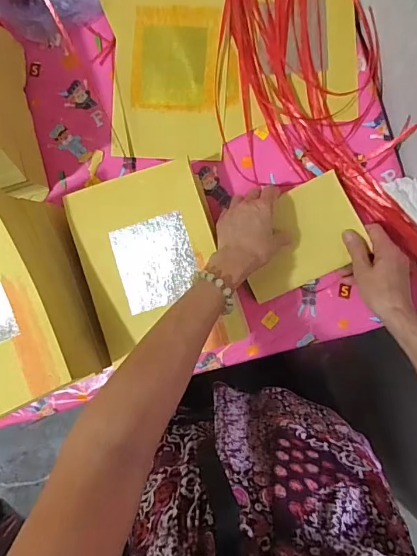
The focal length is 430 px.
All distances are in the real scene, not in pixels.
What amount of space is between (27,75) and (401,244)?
1.864 feet

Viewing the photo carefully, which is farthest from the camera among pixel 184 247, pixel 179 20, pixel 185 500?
pixel 179 20

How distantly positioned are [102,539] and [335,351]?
100.8 cm

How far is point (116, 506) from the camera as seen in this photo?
0.886ft

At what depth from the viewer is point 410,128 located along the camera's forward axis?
0.526m

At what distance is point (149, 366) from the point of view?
0.330m

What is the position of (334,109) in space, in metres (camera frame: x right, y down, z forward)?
(0.170, -0.226, 0.560)

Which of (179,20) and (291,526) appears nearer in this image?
(291,526)

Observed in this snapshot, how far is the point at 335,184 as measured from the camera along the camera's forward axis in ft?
1.792

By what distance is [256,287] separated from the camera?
564 millimetres

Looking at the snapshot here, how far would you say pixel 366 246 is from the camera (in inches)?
20.83

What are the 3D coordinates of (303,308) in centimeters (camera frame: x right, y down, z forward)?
(12.9, 3.9, 58.7)

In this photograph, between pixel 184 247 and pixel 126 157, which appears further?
pixel 126 157

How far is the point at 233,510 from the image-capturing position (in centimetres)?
40.2

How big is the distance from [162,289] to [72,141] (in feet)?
0.865

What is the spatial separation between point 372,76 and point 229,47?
0.195m

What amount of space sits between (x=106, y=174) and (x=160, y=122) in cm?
10.6

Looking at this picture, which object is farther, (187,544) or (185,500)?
(185,500)

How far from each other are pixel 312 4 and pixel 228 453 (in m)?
0.576

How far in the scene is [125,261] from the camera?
50.8 centimetres

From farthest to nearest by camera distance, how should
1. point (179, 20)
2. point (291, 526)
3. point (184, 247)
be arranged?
point (179, 20) → point (184, 247) → point (291, 526)

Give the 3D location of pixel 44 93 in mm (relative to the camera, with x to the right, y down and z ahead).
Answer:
(-235, -266, 584)

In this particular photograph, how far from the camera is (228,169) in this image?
0.579 meters
